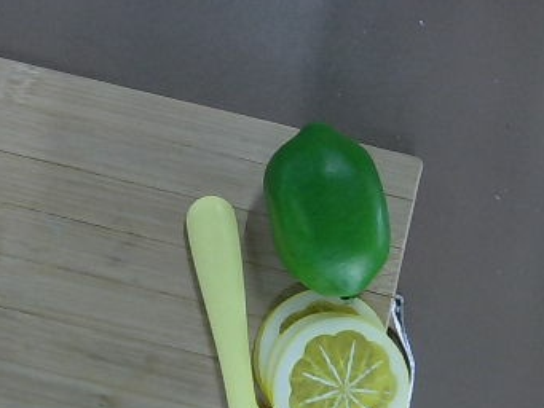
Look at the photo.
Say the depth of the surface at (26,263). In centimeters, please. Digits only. 32.2
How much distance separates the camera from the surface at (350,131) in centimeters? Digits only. 35.6
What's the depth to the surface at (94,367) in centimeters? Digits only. 31.9
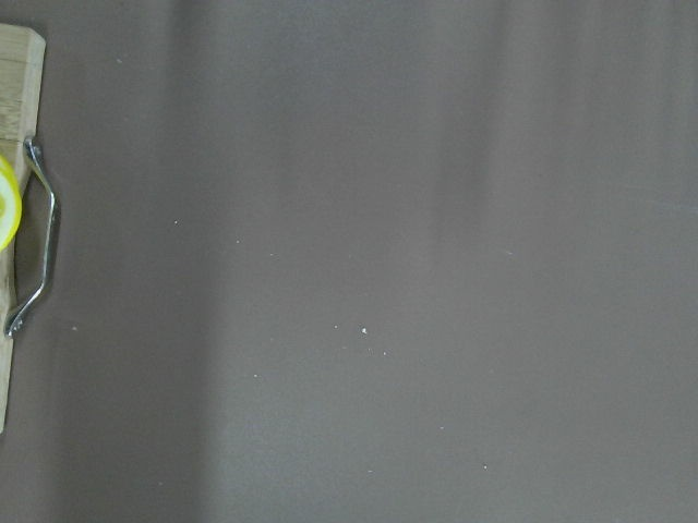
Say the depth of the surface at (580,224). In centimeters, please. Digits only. 33.8
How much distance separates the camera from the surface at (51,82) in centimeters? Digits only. 29.9
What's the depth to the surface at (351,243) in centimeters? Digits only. 32.1
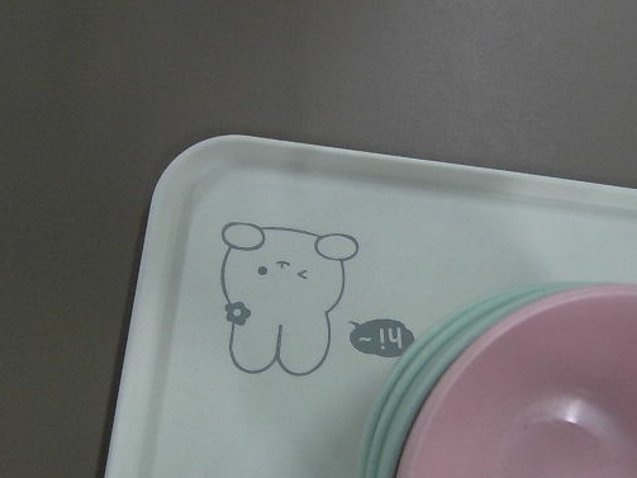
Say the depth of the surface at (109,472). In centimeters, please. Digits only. 23.2
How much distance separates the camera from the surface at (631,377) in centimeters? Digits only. 20.6
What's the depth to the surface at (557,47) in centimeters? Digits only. 29.2
